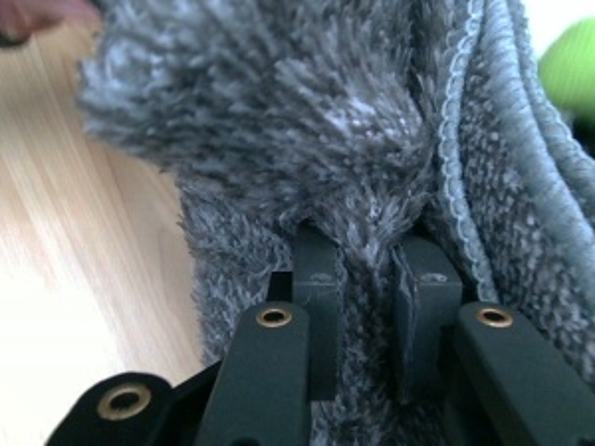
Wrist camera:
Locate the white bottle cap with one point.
I can't answer that: there isn't a white bottle cap in the photo.
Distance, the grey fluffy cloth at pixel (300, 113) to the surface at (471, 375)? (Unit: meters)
0.055 m
